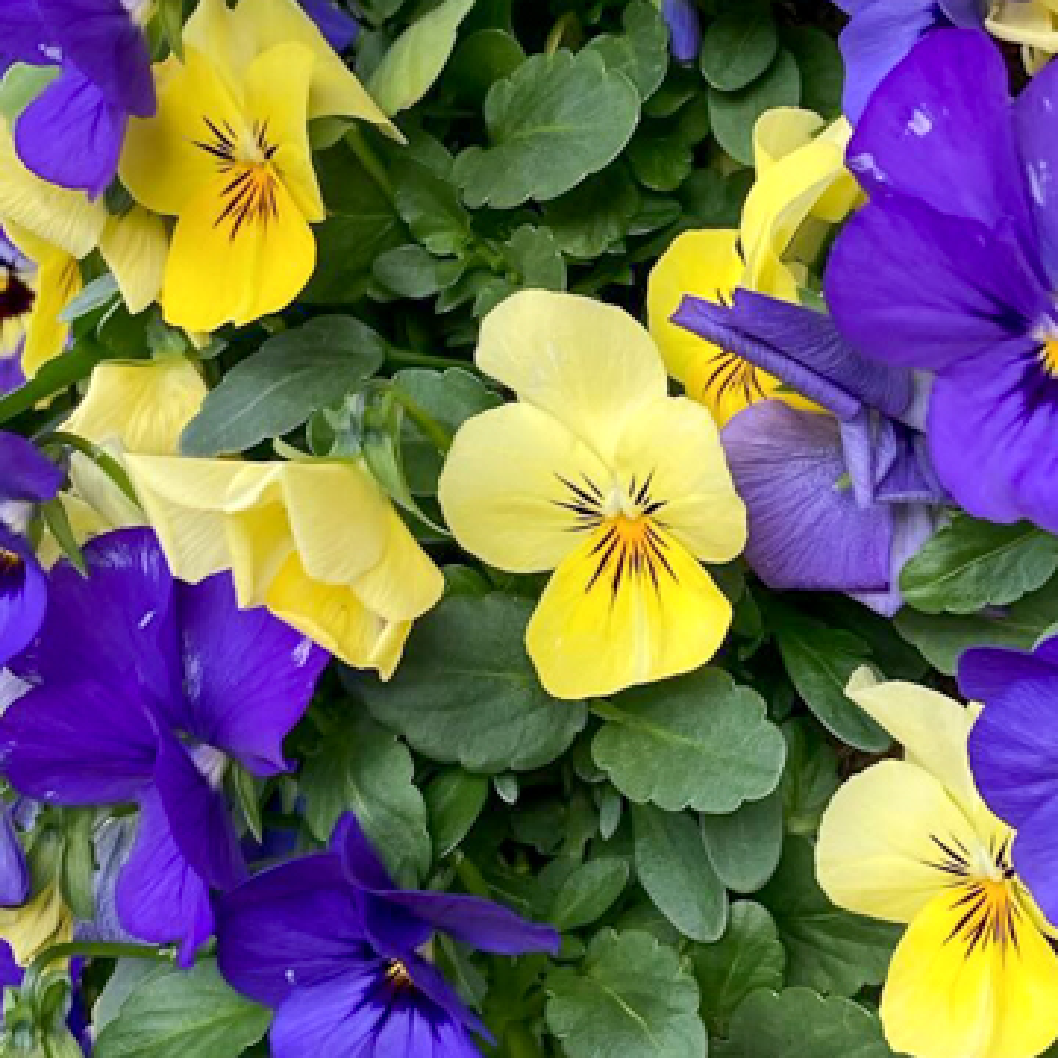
the yellow pansy flower near x=595, y=495 span	45 millimeters.
the yellow pansy flower near x=595, y=495 width (real)	31 millimeters.
sensor-to-purple pansy flower near x=1027, y=260 distance	359 millimeters.
the yellow pansy flower near x=595, y=495 depth value	390 millimeters.
